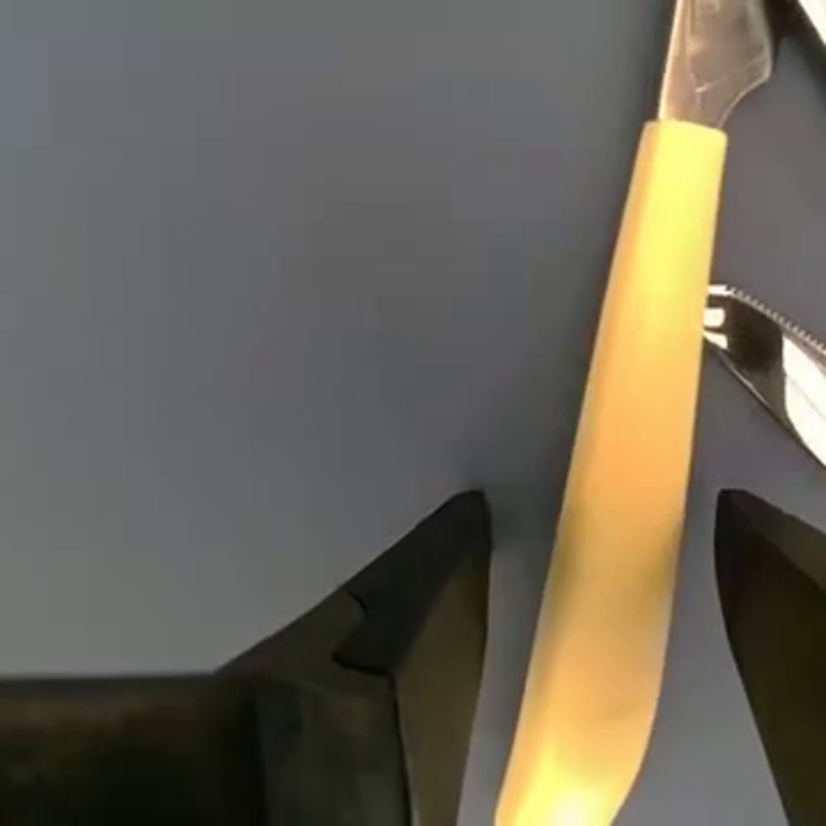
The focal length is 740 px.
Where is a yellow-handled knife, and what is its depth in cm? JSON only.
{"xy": [595, 680], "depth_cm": 9.4}
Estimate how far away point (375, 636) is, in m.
0.065
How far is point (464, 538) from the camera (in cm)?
8.7
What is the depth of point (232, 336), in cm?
9.3
